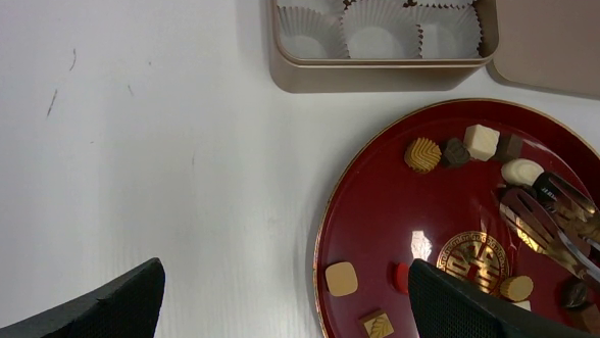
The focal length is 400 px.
Q: Suppose the lid and a cup placed at the exact middle of the image trade positions. Which way does the cup travel, right or left?
1. left 2. right
A: 2. right
Q: If the image were mirrored left to right before planning, on which side, left or right, would the lid appear?
1. left 2. right
A: 1. left
